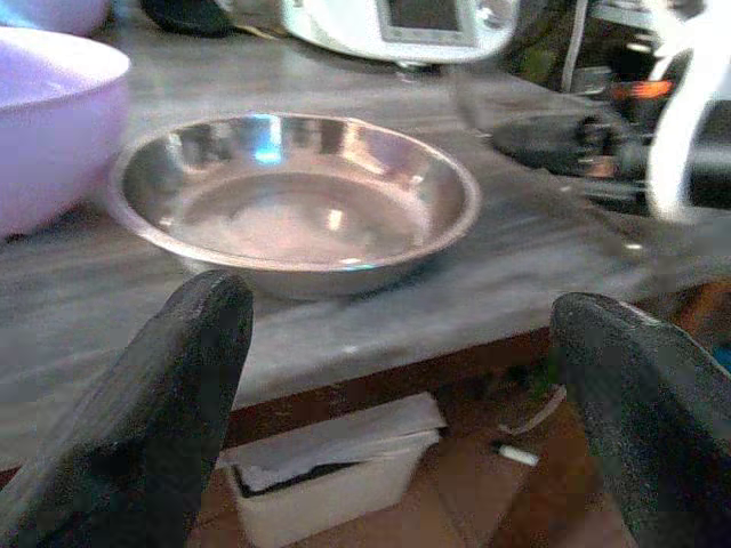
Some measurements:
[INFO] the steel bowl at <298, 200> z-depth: 24.5 centimetres.
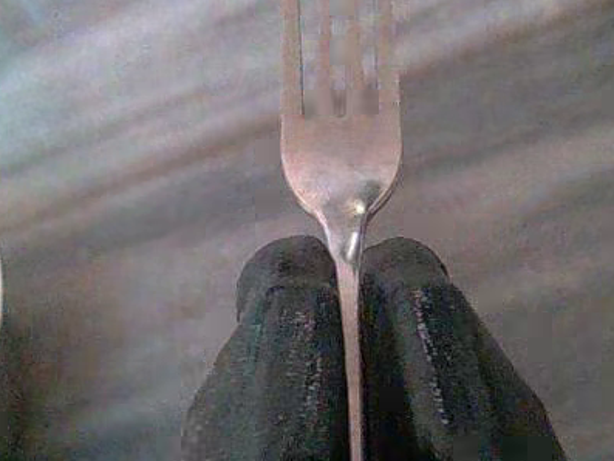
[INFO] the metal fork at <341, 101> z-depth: 12.6 centimetres.
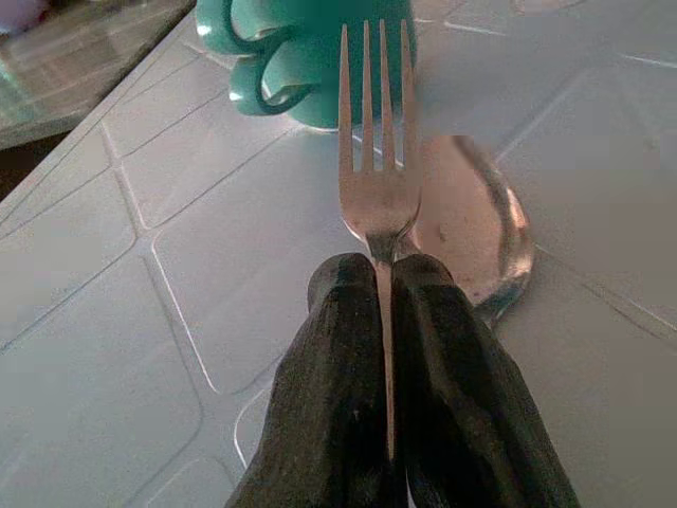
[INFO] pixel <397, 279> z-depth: 9.2 centimetres.
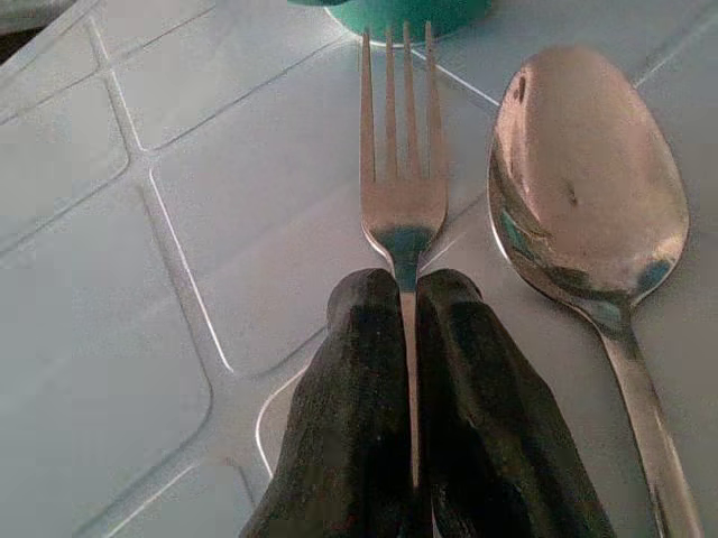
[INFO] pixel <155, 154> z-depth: 16.4 centimetres.
